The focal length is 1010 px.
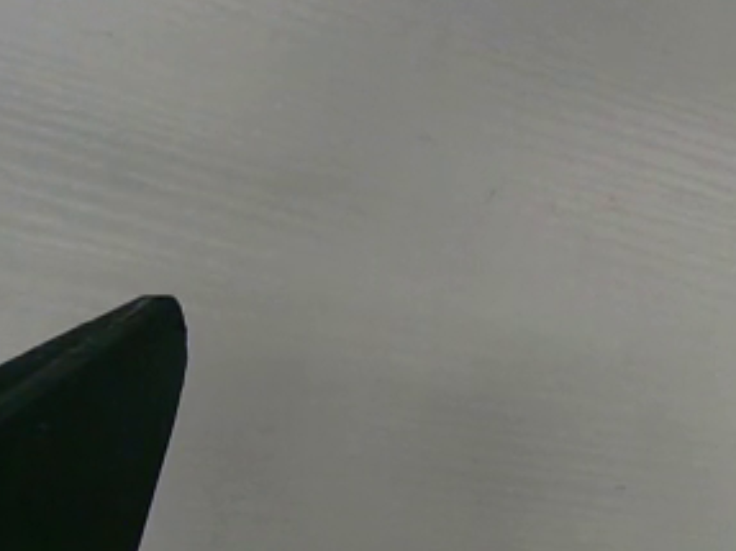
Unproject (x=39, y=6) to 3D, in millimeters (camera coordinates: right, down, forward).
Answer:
(-78, -65, 247)

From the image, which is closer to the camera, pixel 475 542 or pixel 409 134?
pixel 409 134

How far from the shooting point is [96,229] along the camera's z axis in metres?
0.258

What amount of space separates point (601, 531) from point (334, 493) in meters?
0.079

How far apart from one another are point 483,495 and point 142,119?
0.446 feet

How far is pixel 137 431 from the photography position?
0.139 metres

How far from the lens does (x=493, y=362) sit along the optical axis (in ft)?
0.907

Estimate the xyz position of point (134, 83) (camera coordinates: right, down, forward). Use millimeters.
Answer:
(-57, -48, 253)

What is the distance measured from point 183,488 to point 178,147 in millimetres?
88

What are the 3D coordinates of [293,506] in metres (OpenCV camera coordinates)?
(-0.019, 0.061, 0.276)

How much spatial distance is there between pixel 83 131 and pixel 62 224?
0.023 meters

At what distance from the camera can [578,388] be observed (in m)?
0.281

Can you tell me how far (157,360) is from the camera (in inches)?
5.74

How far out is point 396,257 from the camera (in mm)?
268

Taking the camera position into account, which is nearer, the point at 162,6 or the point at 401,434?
the point at 162,6

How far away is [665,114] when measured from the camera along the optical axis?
0.889ft

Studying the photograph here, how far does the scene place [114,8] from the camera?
0.250m

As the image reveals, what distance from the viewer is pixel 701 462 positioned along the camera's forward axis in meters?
0.290

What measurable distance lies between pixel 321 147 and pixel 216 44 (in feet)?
0.119

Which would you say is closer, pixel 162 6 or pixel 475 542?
pixel 162 6

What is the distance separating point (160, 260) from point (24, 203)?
0.113 feet
